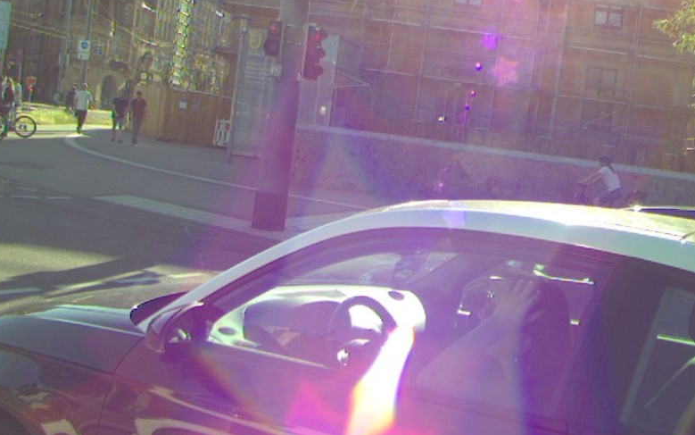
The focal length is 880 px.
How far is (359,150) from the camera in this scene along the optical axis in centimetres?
2118

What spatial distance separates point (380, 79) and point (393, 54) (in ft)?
4.39

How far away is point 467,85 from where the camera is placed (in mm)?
36223

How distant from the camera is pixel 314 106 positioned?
29.3 metres

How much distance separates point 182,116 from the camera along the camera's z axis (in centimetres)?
3530

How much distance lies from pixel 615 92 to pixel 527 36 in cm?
489

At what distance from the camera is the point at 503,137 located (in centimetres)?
3373

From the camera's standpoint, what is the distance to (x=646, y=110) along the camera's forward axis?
36.7 meters

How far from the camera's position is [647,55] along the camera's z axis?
3541 cm

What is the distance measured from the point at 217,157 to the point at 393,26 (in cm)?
1209

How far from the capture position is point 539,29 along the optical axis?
36.7m

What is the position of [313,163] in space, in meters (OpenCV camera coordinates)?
(-0.75, -1.26, 21.51)

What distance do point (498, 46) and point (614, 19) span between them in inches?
354

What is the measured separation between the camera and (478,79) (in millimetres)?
35650

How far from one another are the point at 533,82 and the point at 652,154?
6.46 metres

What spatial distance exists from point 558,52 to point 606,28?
91.0 inches

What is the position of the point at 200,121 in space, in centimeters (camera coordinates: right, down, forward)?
(-566, -364, 3525)

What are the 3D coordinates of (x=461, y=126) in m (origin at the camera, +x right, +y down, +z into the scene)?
(4.97, -3.75, 37.25)
